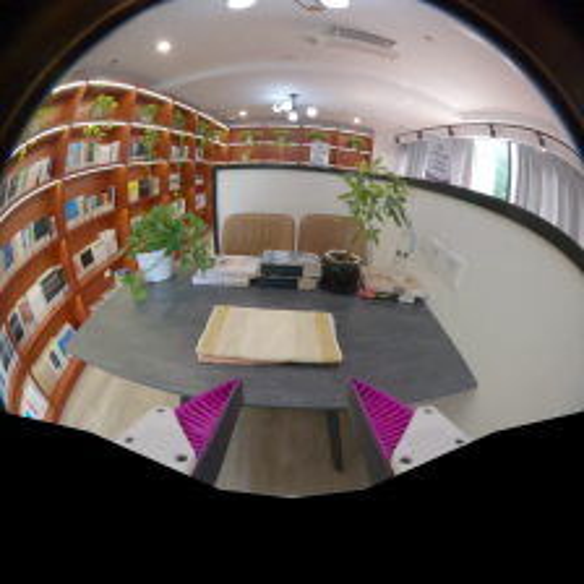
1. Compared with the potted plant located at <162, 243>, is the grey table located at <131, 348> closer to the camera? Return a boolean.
True
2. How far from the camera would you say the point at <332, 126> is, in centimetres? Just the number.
386
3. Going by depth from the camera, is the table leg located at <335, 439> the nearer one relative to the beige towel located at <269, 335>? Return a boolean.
False
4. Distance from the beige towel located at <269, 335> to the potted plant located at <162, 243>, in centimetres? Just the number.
52
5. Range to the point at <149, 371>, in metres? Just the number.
0.42
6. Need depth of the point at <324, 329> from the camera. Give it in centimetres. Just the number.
57
